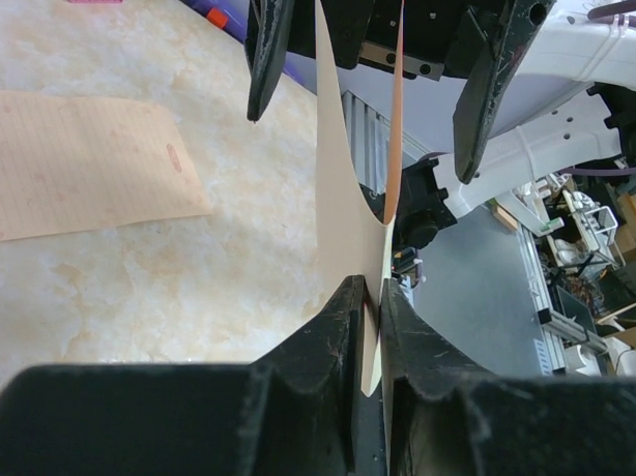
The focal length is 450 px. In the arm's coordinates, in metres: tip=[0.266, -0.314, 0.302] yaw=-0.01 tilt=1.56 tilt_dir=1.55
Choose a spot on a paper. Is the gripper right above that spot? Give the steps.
Paper: pixel (58, 165)
Where the gripper would land: (117, 451)
Offset right in the picture: about -0.123 m
Offset up in the picture: about 0.211 m
Picture right, in the arm's axes = (cos(yaw), sin(yaw)) = (cos(-0.01), sin(-0.01)) = (1.000, -0.010)
Picture up, in the arm's axes = (-sin(yaw), cos(yaw)) = (0.010, 1.000)
Move = offset right * picture right + offset up * picture up = -0.123 * (1.000, -0.010) + 0.211 * (0.010, 1.000) = (-0.121, 0.212) m
New position = tip + move = (0.266, -0.314) + (-0.121, 0.212) = (0.145, -0.102) m
Length of the move = sqrt((-0.121)^2 + 0.212^2) = 0.244 m
Lined up (within 0.02 m)? 0.244 >= 0.02, so no
